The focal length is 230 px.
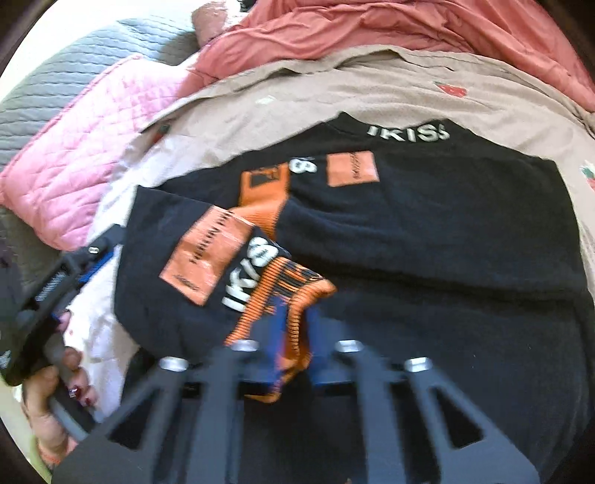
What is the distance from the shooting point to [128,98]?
0.41 m

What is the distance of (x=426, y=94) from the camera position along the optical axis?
229mm

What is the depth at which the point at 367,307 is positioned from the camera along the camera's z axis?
127 mm

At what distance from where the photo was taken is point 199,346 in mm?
126

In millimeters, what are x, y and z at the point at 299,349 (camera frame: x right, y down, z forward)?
(2, 52, 105)

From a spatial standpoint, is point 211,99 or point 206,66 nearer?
point 211,99

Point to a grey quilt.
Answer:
(67,71)

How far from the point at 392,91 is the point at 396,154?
162 mm

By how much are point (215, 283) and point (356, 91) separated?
0.32 meters

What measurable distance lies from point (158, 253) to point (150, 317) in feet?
0.17

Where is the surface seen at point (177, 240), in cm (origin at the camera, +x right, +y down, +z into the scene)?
(-9.2, -0.3, 16.0)

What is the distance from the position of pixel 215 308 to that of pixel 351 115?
25.4 centimetres

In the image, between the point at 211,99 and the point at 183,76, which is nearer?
the point at 211,99

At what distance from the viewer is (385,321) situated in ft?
0.39

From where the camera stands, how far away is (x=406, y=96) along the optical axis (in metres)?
0.24

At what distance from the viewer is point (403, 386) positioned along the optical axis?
5.7cm

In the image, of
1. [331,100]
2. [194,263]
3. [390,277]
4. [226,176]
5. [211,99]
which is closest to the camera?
[390,277]

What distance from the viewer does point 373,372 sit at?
6.2cm
